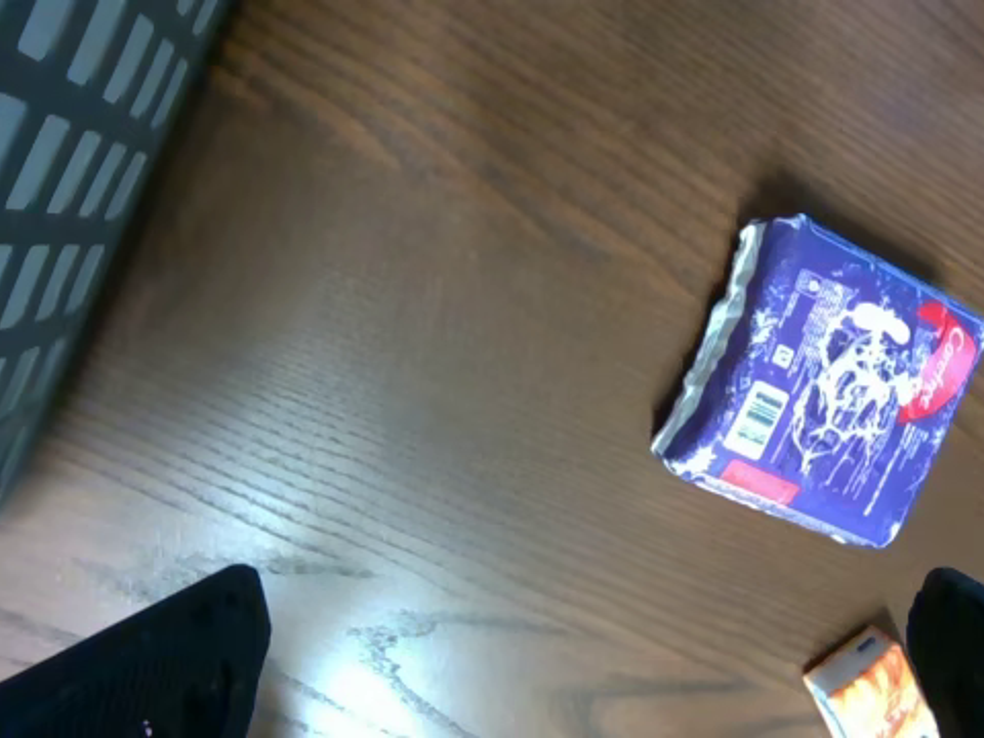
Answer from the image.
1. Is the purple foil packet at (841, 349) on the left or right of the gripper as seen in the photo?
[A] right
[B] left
A
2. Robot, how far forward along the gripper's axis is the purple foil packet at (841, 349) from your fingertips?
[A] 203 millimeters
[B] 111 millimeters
A
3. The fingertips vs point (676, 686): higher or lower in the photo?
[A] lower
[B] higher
B
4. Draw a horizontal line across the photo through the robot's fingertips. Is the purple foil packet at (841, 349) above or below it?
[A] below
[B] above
B
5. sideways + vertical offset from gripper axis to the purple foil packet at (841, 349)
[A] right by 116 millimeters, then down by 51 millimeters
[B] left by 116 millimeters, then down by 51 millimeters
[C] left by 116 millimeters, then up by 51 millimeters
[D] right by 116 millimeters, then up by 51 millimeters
A
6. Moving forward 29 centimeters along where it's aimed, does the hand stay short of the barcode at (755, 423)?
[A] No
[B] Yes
A
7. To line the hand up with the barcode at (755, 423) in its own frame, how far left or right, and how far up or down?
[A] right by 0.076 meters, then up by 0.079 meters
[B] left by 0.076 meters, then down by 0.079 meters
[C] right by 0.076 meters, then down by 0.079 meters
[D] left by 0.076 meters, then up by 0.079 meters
C
